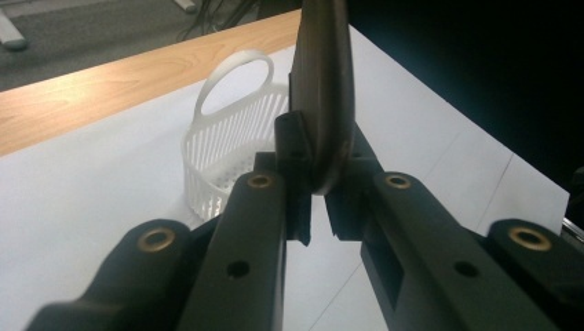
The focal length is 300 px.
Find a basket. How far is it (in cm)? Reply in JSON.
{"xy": [227, 145], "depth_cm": 31.3}
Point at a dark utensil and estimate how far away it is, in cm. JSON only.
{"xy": [324, 97], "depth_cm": 7.5}
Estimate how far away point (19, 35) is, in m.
1.15
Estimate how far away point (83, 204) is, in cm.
26.5
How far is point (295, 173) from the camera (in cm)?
8.7
